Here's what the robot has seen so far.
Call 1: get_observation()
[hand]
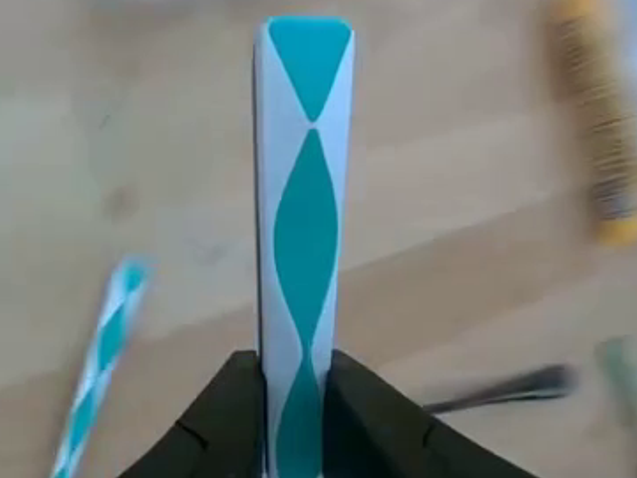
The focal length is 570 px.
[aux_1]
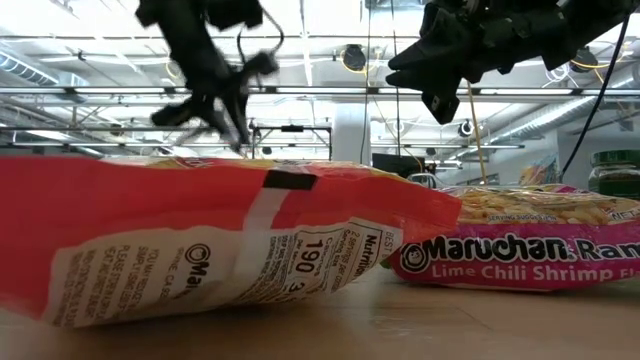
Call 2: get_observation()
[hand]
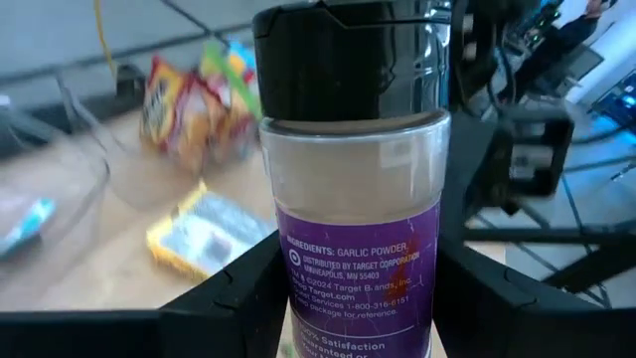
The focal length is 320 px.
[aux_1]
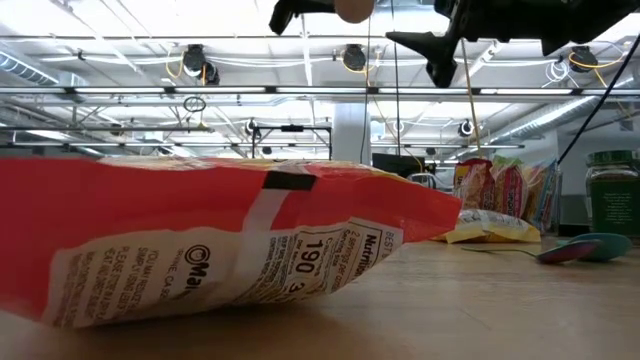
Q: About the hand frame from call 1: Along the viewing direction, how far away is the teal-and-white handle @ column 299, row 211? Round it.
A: 0.08 metres.
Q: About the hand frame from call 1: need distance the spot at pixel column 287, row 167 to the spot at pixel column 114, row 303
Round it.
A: 0.14 metres.
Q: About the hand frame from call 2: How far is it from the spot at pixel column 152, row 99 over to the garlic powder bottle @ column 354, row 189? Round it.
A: 0.45 metres.
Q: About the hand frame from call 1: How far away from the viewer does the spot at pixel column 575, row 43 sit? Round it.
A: 0.31 metres.
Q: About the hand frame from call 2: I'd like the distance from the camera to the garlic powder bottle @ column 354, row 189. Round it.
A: 0.07 metres.
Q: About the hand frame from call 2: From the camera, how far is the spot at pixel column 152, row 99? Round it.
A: 0.43 metres.
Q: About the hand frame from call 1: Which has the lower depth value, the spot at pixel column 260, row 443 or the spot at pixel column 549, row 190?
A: The spot at pixel column 260, row 443.
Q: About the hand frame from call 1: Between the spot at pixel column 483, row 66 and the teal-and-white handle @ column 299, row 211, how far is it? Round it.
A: 0.24 metres.
